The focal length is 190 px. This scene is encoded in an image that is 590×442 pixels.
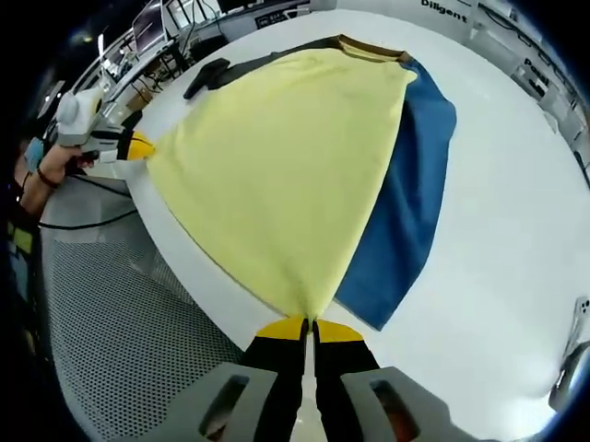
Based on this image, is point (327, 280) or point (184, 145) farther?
point (184, 145)

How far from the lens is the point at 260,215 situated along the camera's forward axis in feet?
0.534

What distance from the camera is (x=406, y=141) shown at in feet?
0.499

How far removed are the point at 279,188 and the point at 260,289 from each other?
88mm

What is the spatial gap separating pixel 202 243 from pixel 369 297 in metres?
0.154

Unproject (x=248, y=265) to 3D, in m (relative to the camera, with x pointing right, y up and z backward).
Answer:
(-0.048, -0.029, -0.154)

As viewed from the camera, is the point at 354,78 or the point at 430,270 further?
the point at 354,78

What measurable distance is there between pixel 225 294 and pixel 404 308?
0.147m

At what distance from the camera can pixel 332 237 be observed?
14.6 cm

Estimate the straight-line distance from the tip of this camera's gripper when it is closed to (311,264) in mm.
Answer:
35

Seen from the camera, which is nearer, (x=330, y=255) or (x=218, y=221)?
(x=330, y=255)

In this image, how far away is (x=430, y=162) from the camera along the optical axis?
0.151 metres

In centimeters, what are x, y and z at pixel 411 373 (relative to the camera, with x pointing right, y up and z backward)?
(8.7, -11.8, -11.1)

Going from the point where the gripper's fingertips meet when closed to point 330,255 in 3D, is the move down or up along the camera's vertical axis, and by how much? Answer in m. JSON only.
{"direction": "up", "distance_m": 0.037}

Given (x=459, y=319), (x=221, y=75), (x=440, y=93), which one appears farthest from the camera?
(x=221, y=75)

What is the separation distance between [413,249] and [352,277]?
0.053 m

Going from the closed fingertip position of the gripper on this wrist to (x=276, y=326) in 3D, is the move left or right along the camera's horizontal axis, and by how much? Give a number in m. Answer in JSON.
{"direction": "left", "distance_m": 0.027}

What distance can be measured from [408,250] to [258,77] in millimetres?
286

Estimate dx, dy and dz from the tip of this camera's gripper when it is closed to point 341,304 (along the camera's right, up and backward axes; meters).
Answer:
(0.015, 0.000, -0.009)

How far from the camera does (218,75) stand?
0.261m

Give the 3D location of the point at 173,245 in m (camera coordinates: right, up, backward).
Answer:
(-0.141, -0.016, -0.172)

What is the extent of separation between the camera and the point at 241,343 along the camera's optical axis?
0.136 meters

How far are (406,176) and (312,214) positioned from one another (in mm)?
86

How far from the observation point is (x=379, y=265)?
13.8 centimetres

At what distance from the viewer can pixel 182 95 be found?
284 mm

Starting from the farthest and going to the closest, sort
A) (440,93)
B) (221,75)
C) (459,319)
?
(221,75)
(440,93)
(459,319)

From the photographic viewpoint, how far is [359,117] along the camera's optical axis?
0.168 meters
